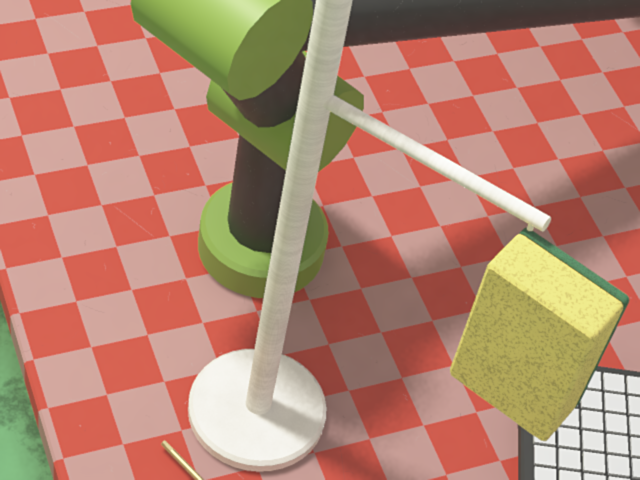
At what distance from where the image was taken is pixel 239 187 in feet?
4.023

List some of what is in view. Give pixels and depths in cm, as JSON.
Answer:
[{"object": "sponge", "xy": [537, 333], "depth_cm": 88.0}]

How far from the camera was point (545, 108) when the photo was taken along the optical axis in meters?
1.459

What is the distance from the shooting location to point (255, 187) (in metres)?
1.210

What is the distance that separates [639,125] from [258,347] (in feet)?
1.656

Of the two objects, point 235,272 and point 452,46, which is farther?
point 452,46

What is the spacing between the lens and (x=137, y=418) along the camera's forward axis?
1.195m

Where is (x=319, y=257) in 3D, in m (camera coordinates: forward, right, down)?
(1.277, 0.000, 0.014)

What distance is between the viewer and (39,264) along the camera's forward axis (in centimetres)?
127.2

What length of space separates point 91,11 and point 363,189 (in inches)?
12.28

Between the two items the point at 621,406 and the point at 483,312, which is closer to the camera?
the point at 483,312

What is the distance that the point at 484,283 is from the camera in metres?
0.884

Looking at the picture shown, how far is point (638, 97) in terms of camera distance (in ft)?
4.871

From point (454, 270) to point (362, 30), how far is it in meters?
0.320

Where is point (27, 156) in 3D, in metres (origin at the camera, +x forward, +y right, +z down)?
(1.341, -0.247, -0.070)

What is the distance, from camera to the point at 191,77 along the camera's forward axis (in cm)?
142.4

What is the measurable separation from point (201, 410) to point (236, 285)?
123 mm

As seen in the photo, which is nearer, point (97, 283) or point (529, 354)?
point (529, 354)
